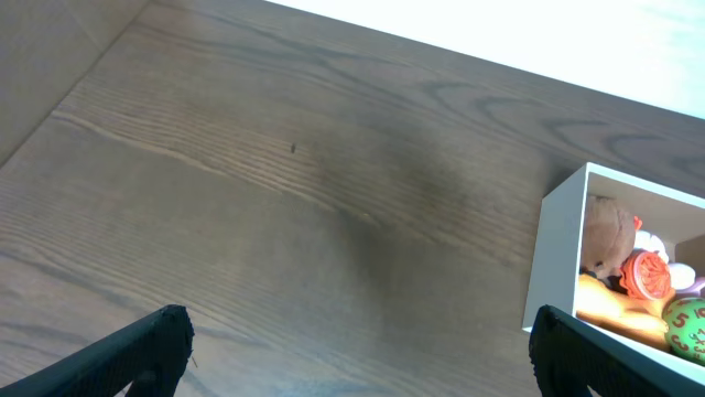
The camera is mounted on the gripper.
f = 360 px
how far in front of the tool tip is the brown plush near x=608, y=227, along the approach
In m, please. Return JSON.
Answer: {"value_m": 0.266}
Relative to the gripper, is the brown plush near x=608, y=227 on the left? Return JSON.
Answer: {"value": false}
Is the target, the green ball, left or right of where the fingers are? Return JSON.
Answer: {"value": "right"}
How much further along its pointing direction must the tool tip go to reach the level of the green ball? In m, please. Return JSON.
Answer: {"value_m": 0.203}
